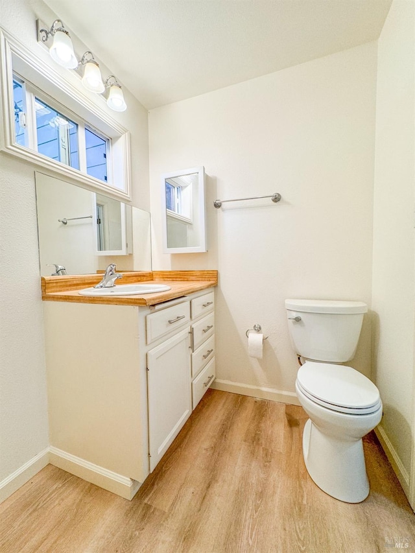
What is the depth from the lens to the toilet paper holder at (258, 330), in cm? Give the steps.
Edge pixels: (246, 336), (267, 336)
Actual size across the line of sight ≈ 15.7 cm
Size in pixels = 267 − 246 = 21 px
Focal length ≈ 220 px
Depth = focal length × actual size ÷ size in pixels = 220 × 15.7 ÷ 21 = 164.5 cm
